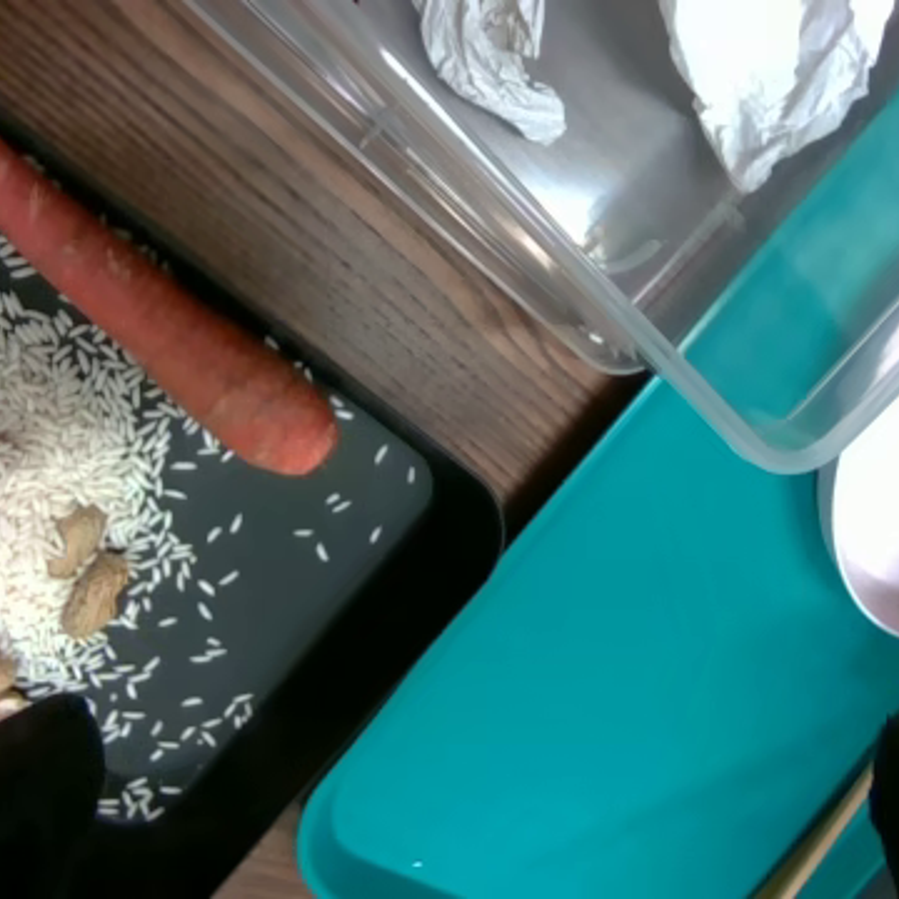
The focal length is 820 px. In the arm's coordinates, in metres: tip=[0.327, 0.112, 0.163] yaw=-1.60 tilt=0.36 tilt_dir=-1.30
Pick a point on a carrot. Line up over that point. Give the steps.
Carrot: at (223, 375)
Going straight down, the gripper lands at: (310, 405)
Offset right in the image ≈ -0.021 m
Offset up in the image ≈ 0.009 m
Image right, in the arm's axes = (cos(yaw), sin(yaw)) = (cos(-1.60), sin(-1.60)) = (-0.029, -1.000)
Image up, in the arm's axes = (-sin(yaw), cos(yaw)) = (1.000, -0.029)
Move = offset right · image right + offset up · image up = -0.021 · (-0.029, -1.000) + 0.009 · (1.000, -0.029) = (0.010, 0.021) m
Goal = tip + move = (0.327, 0.112) + (0.010, 0.021) = (0.337, 0.133) m
Length of the move = √(0.010² + 0.021²) = 0.023 m
Lined up already (within 0.02 m)? 0.023 ≥ 0.02, so no
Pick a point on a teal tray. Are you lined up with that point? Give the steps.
Teal tray: at (613, 747)
Going straight down, the gripper lands at: (310, 405)
Offset right in the image ≈ 0.118 m
Offset up in the image ≈ -0.170 m
Image right, in the arm's axes = (cos(yaw), sin(yaw)) = (cos(-1.60), sin(-1.60)) = (-0.029, -1.000)
Image up, in the arm's axes = (-sin(yaw), cos(yaw)) = (1.000, -0.029)
Move = offset right · image right + offset up · image up = 0.118 · (-0.029, -1.000) + (-0.170) · (1.000, -0.029) = (-0.173, -0.113) m
Goal = tip + move = (0.327, 0.112) + (-0.173, -0.113) = (0.154, -0.001) m
Length of the move = √((-0.173)² + (-0.113)²) = 0.207 m
Lined up (within 0.02 m)? 0.207 ≥ 0.02, so no
